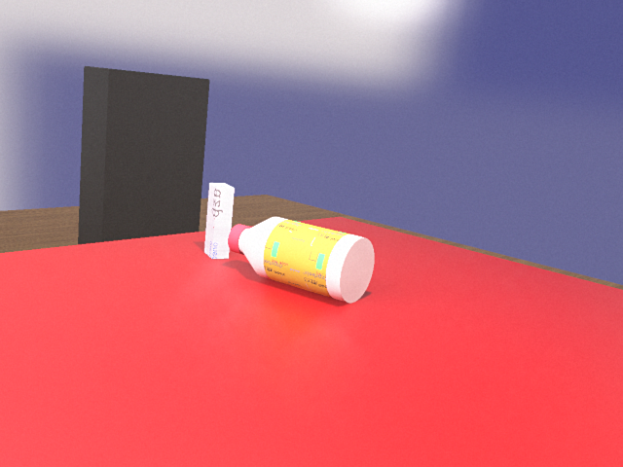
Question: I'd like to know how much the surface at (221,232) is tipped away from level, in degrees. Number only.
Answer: 90

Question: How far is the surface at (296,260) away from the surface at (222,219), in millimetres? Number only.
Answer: 135

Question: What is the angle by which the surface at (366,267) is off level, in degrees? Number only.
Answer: 90

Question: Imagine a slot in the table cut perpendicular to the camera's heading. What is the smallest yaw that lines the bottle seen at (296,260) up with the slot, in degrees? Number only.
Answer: 34

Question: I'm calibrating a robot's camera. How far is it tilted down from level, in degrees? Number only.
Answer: 12

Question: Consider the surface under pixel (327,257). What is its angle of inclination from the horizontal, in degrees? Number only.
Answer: 65

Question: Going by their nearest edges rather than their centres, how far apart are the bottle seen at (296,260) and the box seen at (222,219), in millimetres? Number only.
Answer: 25

